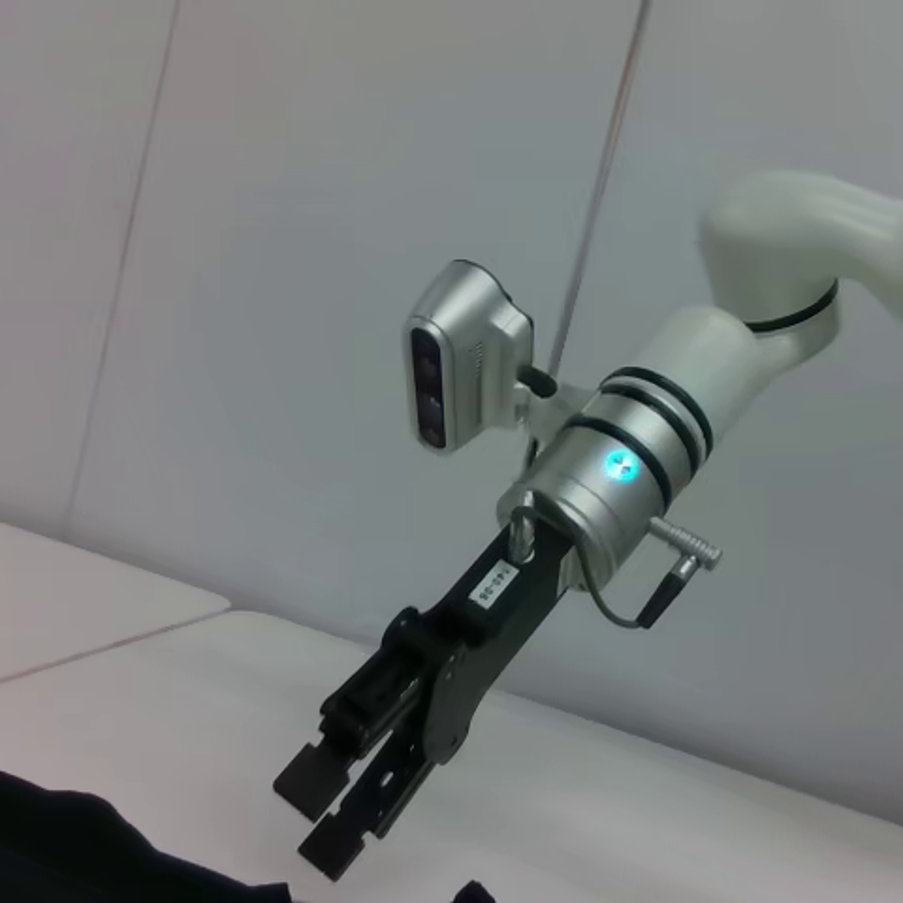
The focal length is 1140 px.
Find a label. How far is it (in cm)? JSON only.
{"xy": [501, 574], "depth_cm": 48.5}
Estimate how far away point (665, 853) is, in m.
0.640
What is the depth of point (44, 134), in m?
0.957
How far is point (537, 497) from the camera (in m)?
0.502
